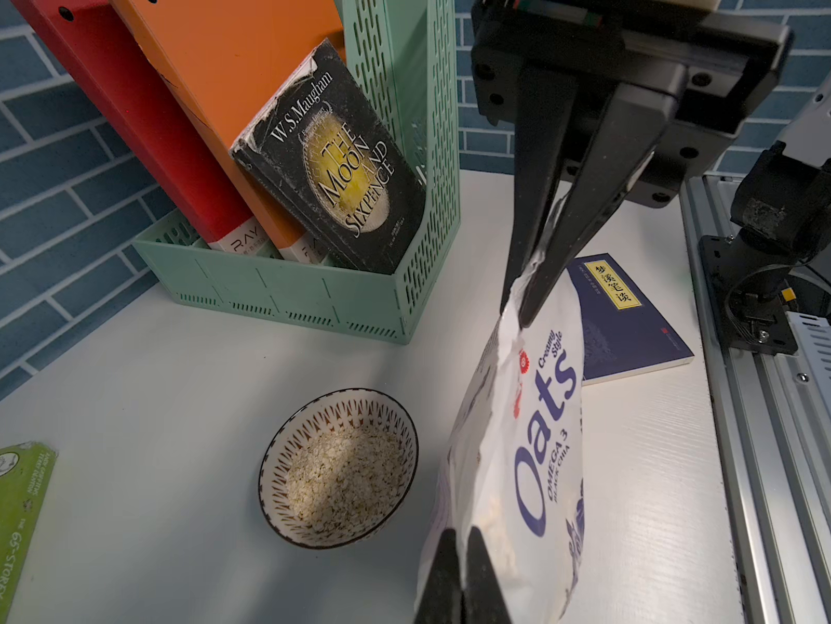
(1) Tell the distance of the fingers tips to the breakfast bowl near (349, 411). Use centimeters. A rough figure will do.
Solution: 22 centimeters
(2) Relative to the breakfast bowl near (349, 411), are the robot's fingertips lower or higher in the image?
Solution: lower
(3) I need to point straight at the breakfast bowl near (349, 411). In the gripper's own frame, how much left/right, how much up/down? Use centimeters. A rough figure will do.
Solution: left by 9 centimeters and down by 10 centimeters
